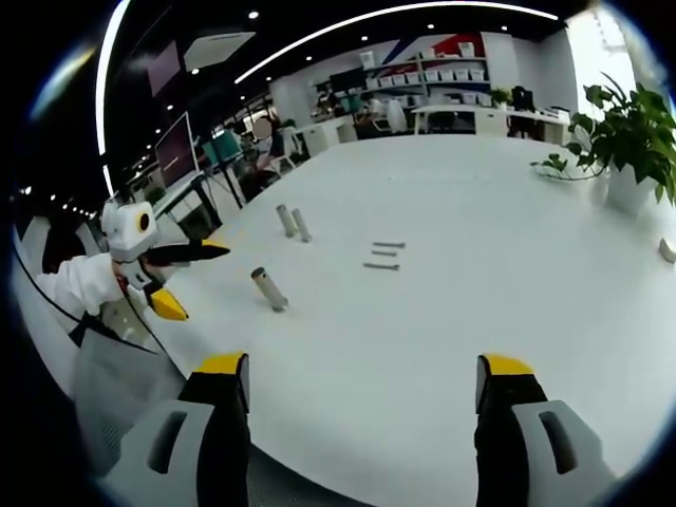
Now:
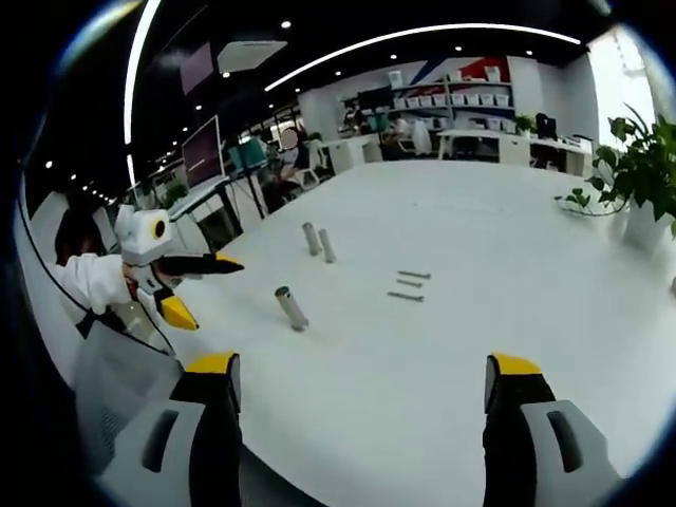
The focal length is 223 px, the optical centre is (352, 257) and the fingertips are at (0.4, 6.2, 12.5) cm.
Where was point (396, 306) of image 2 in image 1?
[371, 278]
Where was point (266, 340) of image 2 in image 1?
[249, 324]
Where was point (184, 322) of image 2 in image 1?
[174, 314]
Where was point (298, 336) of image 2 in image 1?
[279, 316]
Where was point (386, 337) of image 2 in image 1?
[363, 309]
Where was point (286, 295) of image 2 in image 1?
[262, 275]
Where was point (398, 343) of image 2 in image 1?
[376, 314]
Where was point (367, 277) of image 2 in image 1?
[342, 252]
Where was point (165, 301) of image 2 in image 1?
[155, 295]
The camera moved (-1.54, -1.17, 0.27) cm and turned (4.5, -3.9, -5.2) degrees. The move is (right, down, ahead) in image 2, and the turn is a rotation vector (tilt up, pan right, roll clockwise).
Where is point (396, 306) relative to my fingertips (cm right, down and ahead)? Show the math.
Same point in image 1: (371, 278)
Lens distortion: too large to triangulate
Depth by eye ≈ 28.6 cm
Right of the camera ≈ 5.8 cm
Down from the camera ≈ 6.4 cm
From the fingertips = (right, down, depth) - fingertips = (5.8, 6.4, 28.6) - (0.4, 6.2, 12.5) = (5.4, 0.2, 16.1) cm
Between the fingers? no
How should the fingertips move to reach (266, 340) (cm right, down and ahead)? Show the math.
Same point in image 1: (249, 324)
Lens distortion: too large to triangulate
Depth by eye ≈ 27.7 cm
Right of the camera ≈ -11.8 cm
Down from the camera ≈ 11.4 cm
From the fingertips = (right, down, depth) - fingertips = (-11.8, 11.4, 27.7) - (0.4, 6.2, 12.5) = (-12.2, 5.2, 15.2) cm
Between the fingers? no
